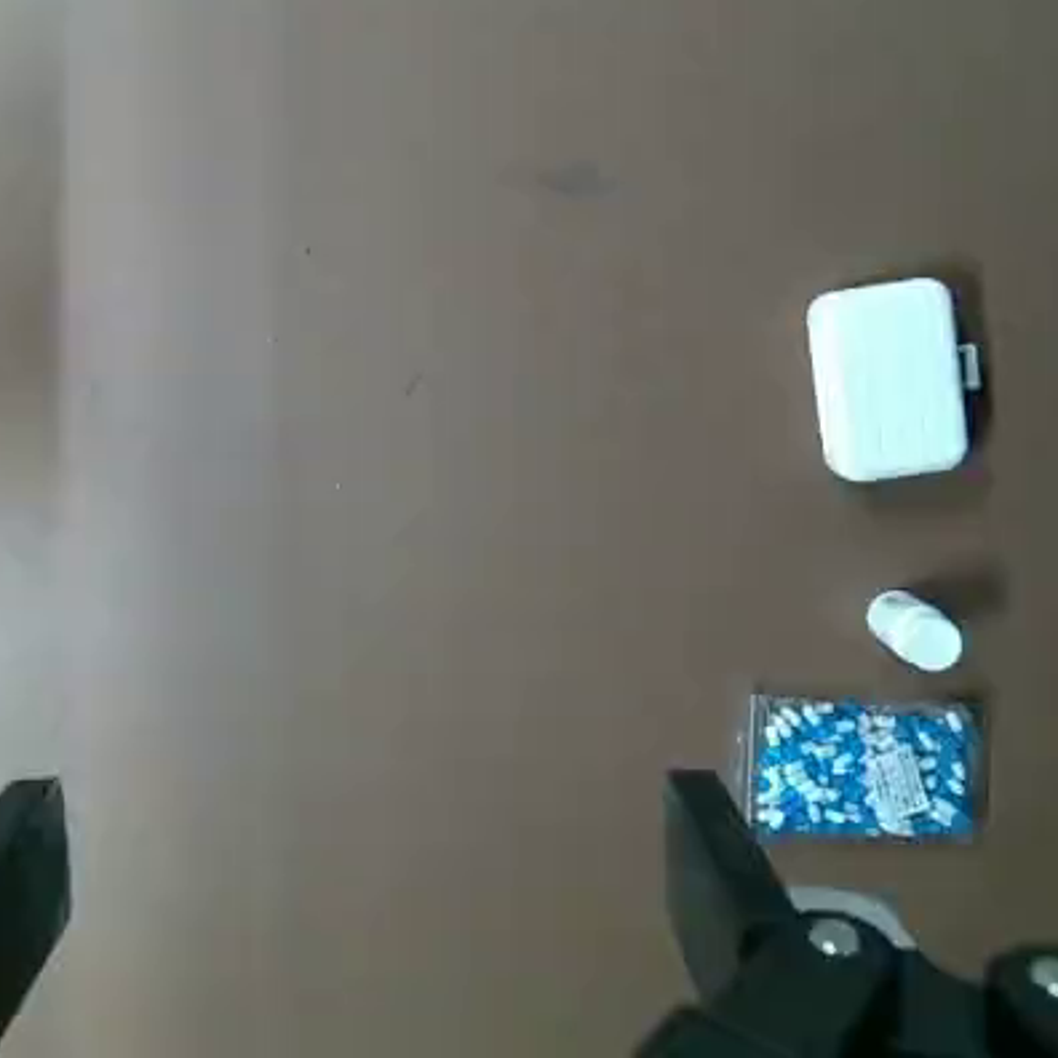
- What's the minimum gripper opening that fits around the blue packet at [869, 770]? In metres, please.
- I'd estimate 0.081 metres.
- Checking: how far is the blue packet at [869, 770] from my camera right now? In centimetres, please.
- 61.7 centimetres.
